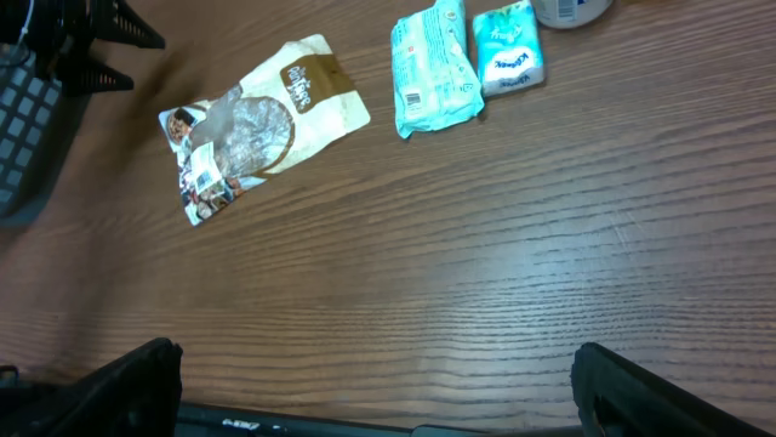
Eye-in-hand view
**Find the gripper displacement, left-right and up-down in the camera view, that aligns it with the tissue packet at (511, 61).**
Slide 10.1 centimetres right and 5.4 centimetres up.

**Along the gripper's pointing direction, how far is the fingertip plane from the tissue packet at (511, 61)?**
27.0 centimetres from the fingertips.

